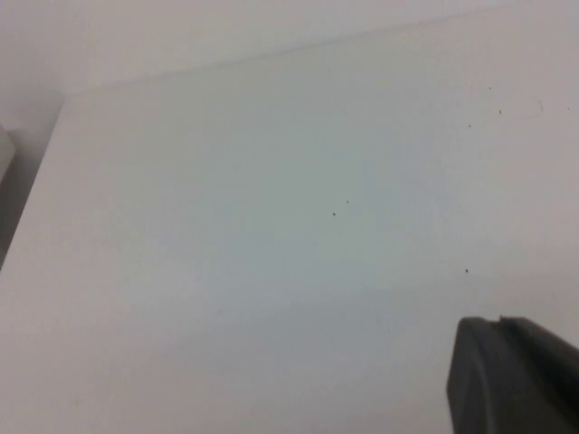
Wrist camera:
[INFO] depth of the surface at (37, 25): 0.530m
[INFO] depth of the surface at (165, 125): 0.509m
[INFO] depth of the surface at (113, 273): 0.366m
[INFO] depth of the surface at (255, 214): 0.386m
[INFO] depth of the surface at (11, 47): 0.540m
